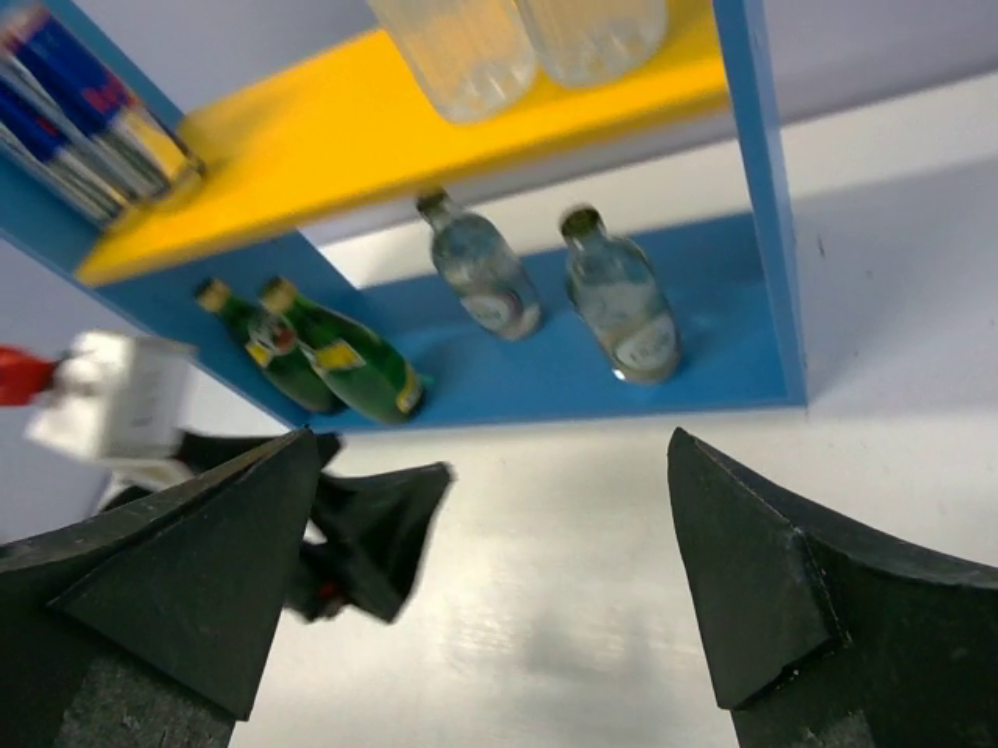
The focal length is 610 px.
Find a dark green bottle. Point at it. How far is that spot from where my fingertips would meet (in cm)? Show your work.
Where the fingertips would meet: pixel (489, 447), depth ≈ 14.9 cm
Dark green bottle: pixel (354, 359), depth ≈ 52.3 cm
Forward = object depth − fingertip depth = 52.3 − 14.9 = 37.4 cm
Right of the fingertips ≈ -12.9 cm
Down from the fingertips ≈ -2.9 cm
Distance = √(forward² + right² + down²) = √(37.4² + (-12.9)² + (-2.9)²) = 39.7 cm
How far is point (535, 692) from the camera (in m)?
0.420
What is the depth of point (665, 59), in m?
0.276
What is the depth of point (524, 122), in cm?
30.0
